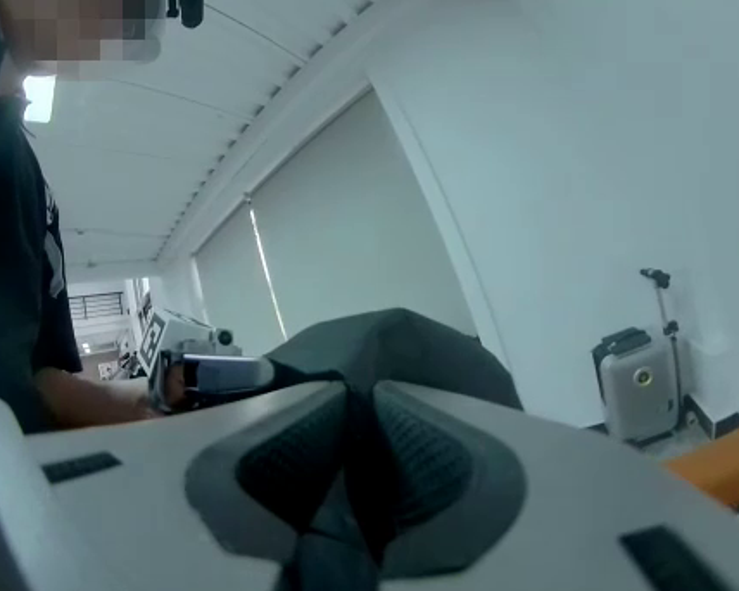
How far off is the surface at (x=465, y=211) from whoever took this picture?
4.0 ft.
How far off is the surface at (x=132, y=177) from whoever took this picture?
6.0 ft.
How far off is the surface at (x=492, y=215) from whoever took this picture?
3.8 ft.
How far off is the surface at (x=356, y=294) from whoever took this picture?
6.3 ft.
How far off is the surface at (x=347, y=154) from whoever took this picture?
5.7 ft.
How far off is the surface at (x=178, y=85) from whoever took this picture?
3.9 ft.
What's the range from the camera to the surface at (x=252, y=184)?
7.7 ft.
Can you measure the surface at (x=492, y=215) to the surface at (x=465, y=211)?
0.5 ft.
